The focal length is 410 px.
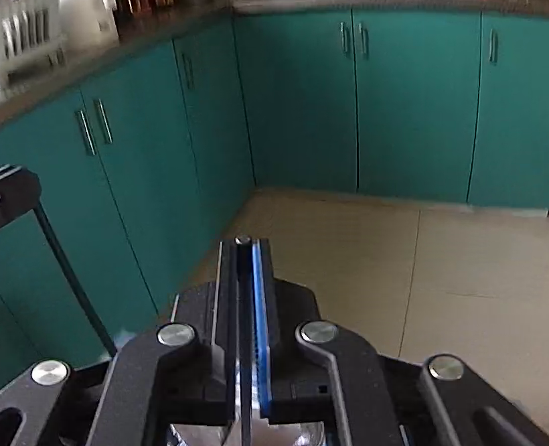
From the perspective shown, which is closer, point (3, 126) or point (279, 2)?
point (3, 126)

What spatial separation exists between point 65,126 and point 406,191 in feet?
3.865

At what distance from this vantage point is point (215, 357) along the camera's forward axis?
0.084 metres

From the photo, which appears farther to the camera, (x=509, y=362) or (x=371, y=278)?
(x=371, y=278)

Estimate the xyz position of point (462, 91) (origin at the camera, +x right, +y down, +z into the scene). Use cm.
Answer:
(61.1, -39.7, 117.7)

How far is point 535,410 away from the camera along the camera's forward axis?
0.808 meters

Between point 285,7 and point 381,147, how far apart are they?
0.585 meters

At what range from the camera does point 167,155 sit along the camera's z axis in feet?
3.530

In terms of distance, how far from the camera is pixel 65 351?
80.9cm

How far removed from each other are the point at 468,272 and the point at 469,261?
0.156 ft

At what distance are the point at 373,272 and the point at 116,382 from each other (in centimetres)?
126.3

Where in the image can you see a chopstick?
[247, 437]

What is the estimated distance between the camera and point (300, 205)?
1603 mm

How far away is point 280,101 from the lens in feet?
4.658

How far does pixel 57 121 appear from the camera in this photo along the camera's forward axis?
0.704 metres

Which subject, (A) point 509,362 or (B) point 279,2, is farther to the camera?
(B) point 279,2

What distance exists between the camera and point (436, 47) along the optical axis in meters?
1.121

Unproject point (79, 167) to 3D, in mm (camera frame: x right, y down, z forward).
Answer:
(-404, -104, 784)
